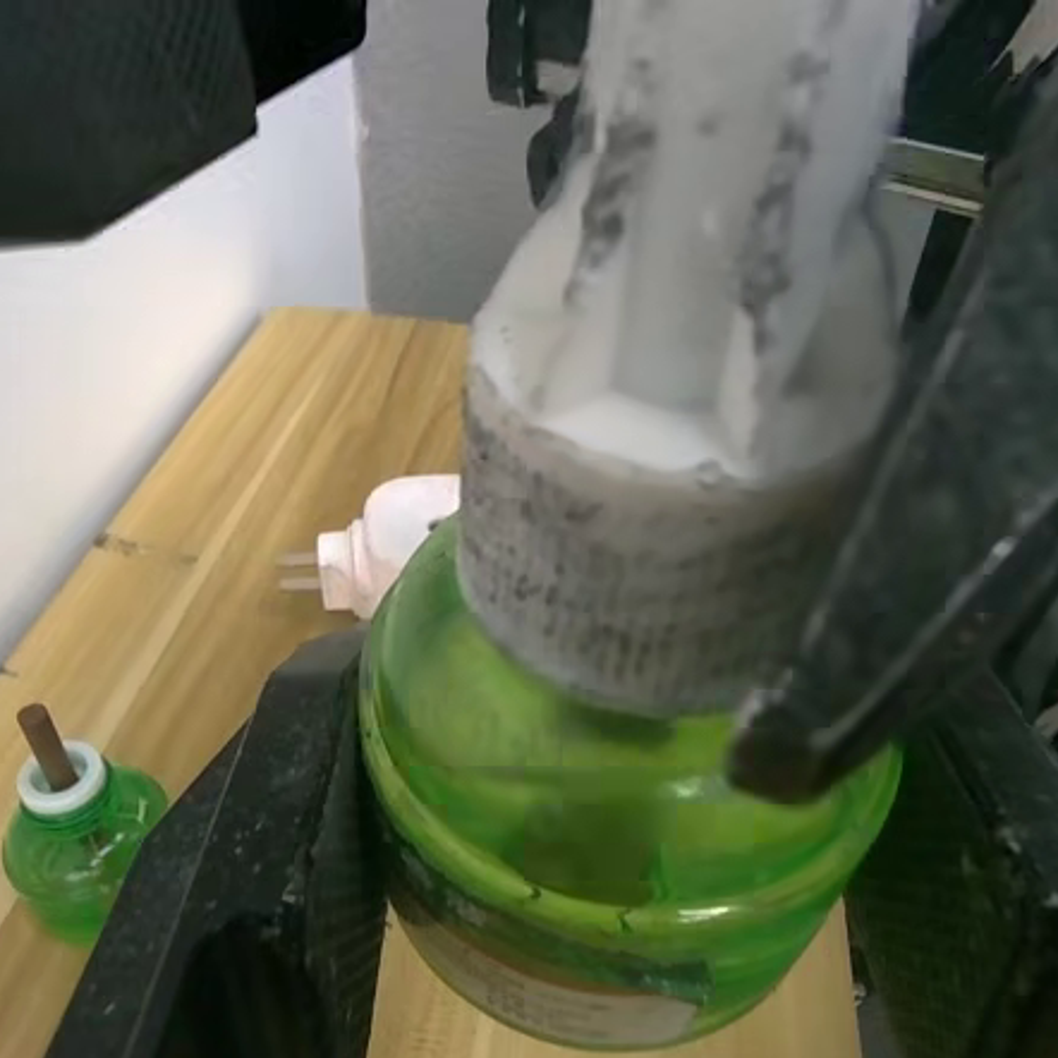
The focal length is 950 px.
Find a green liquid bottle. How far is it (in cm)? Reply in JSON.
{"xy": [621, 838], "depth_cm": 5.9}
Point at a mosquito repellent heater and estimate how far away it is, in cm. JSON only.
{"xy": [386, 530], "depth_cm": 33.9}
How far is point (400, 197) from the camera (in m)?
0.72
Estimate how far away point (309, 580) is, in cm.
35.3
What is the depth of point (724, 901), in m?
0.06
